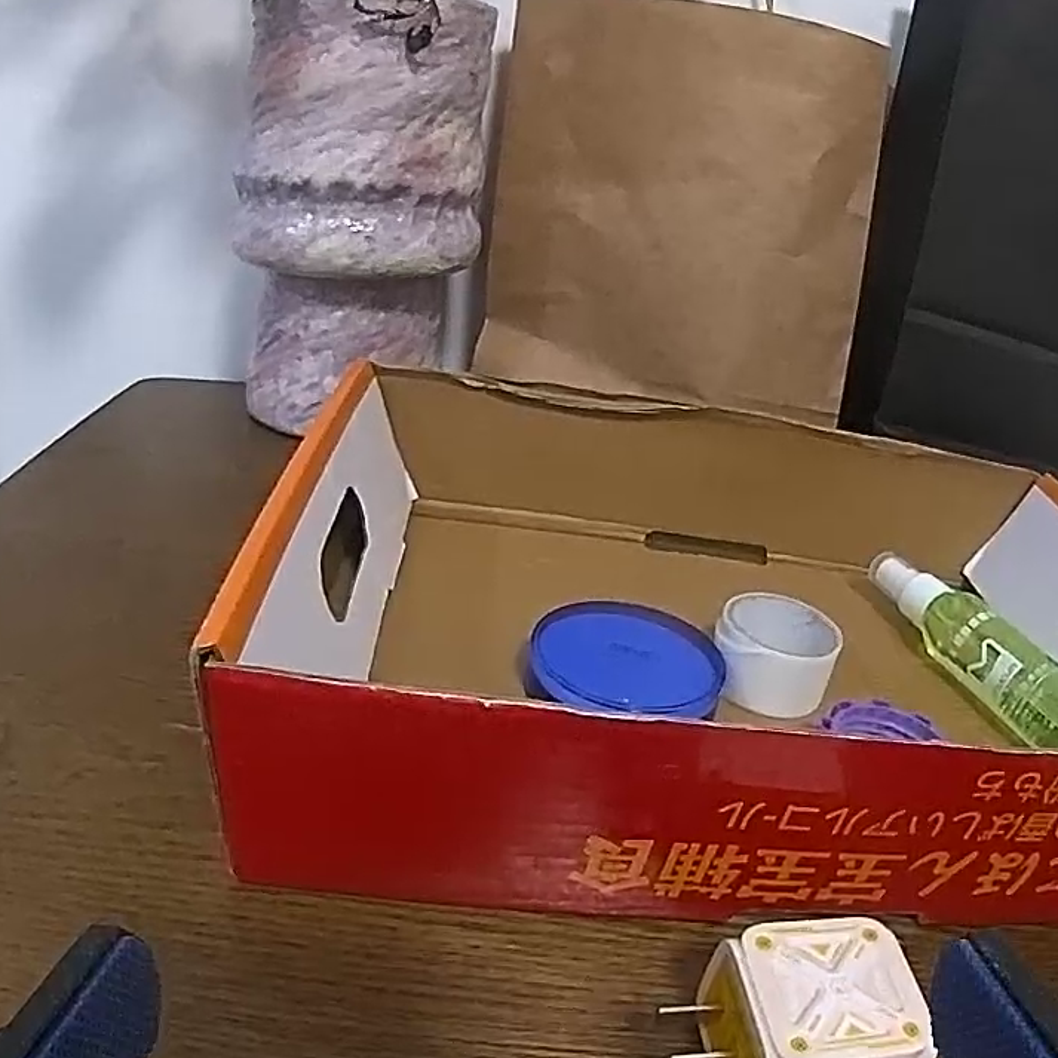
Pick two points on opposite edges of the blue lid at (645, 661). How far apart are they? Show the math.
True size ≈ 6.6 cm
Edges: (526, 652), (724, 667)
Apparent size = sqrt((724 - 526)^2 + (667 - 652)^2) = 199 px
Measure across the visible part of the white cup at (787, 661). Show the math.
True size ≈ 4.3 cm
Edges: (714, 633), (830, 678)
Apparent size = sqrt((830 - 714)^2 + (678 - 633)^2) = 124 px
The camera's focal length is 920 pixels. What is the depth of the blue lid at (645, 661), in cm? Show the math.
Depth = focal length * true size / apparent size = 920 * 6.6 / 199 = 30.5 cm
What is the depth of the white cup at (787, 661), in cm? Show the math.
Depth = focal length * true size / apparent size = 920 * 4.3 / 124 = 31.9 cm
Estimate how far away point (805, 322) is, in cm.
44.3
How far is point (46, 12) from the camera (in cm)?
40.9
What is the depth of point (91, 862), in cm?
21.6
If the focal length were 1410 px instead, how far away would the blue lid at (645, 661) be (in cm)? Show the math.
Depth = focal length * true size / apparent size = 1410 * 6.6 / 199 = 46.8 cm
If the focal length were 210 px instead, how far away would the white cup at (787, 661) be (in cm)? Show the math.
Depth = focal length * true size / apparent size = 210 * 4.3 / 124 = 7.3 cm
